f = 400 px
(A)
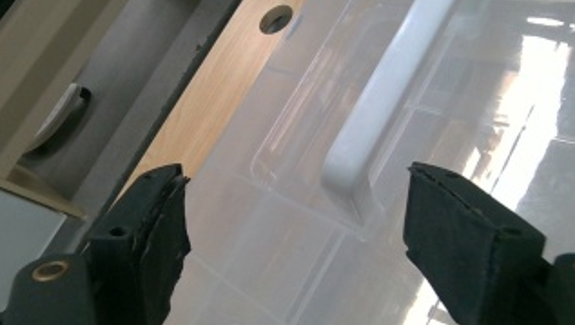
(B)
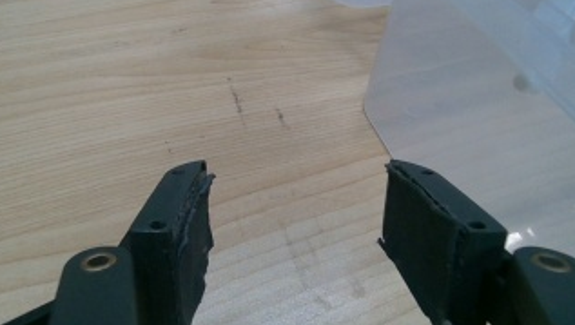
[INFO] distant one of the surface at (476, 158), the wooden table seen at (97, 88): the wooden table seen at (97, 88)
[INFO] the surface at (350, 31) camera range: 0.3 meters
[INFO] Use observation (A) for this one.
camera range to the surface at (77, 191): 1.6 meters
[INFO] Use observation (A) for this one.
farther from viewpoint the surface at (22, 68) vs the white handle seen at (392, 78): the surface at (22, 68)
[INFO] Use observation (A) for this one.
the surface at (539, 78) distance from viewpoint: 0.3 meters
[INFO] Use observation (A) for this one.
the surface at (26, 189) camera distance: 1.3 meters
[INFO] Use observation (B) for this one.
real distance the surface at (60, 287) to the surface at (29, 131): 0.2 meters
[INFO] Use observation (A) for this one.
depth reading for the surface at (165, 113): 1.5 meters
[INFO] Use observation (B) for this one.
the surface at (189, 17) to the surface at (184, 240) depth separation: 0.2 meters
